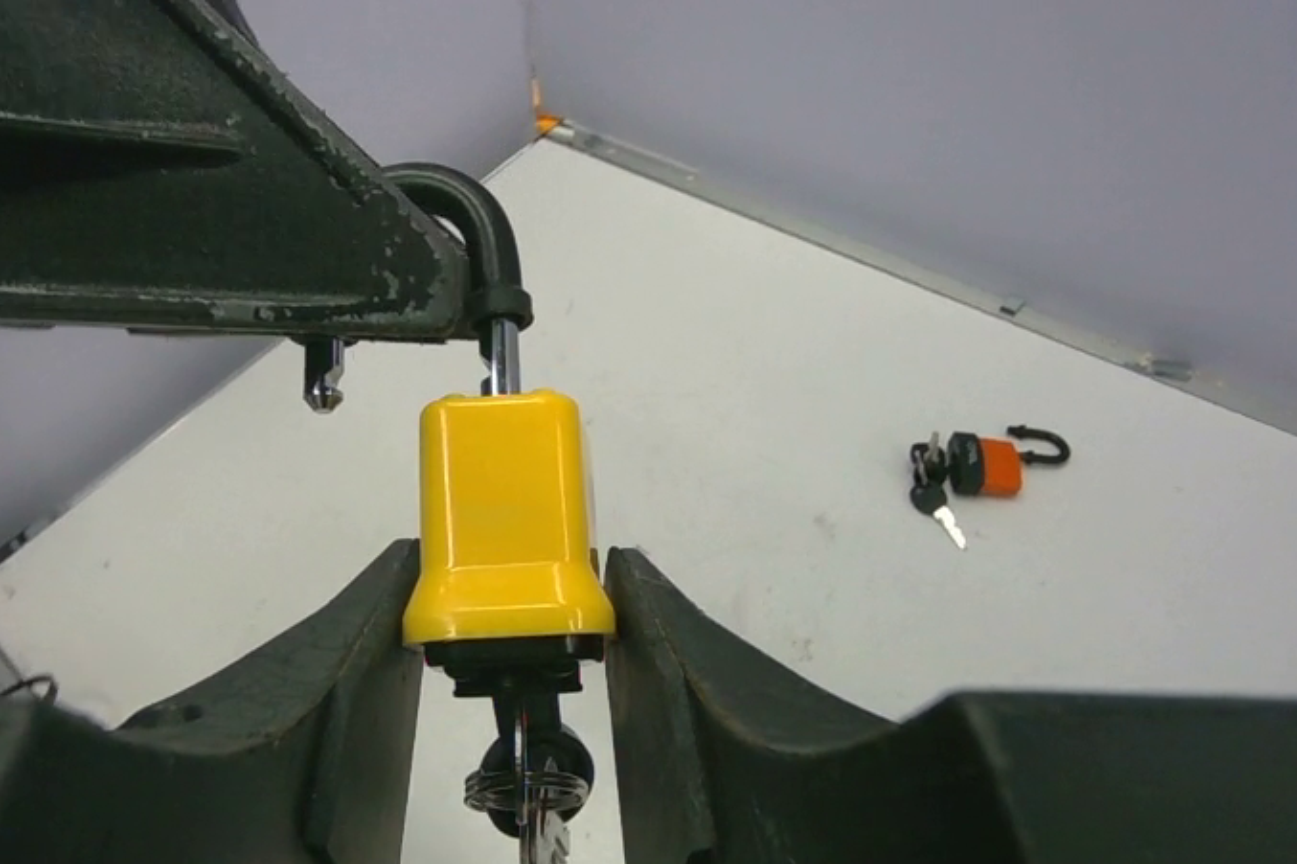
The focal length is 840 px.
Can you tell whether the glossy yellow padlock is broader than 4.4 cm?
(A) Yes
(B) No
(B) No
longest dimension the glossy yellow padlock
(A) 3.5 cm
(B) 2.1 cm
(A) 3.5 cm
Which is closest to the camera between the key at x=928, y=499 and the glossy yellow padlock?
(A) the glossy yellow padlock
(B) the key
(A) the glossy yellow padlock
